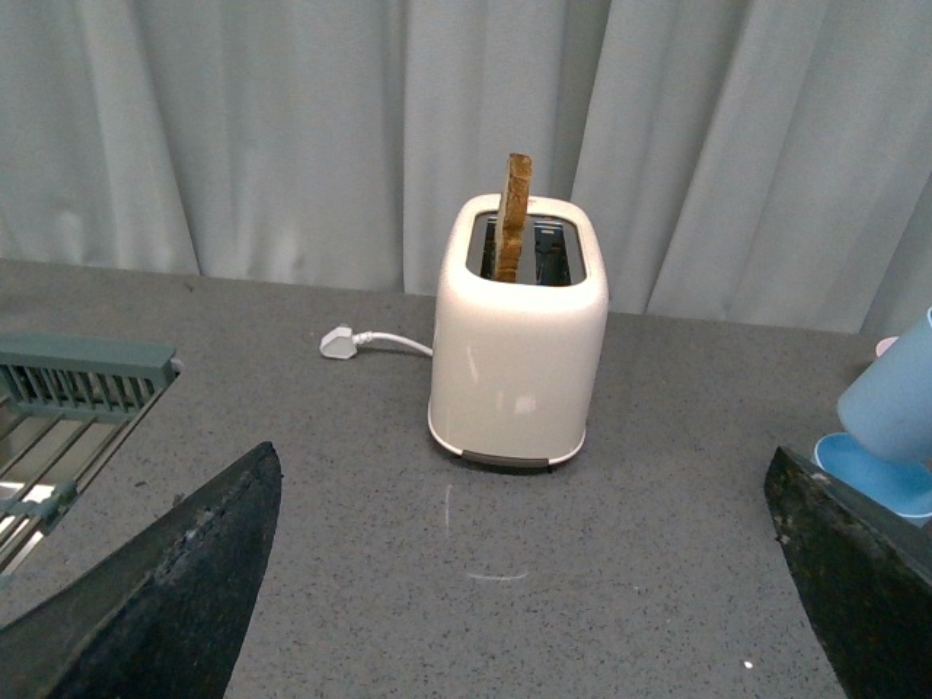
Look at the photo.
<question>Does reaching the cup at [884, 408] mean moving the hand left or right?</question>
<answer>right</answer>
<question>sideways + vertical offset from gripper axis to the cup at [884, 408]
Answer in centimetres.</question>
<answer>27.5 to the right, 15.5 down</answer>
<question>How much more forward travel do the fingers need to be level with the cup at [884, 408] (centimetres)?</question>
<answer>24.2</answer>
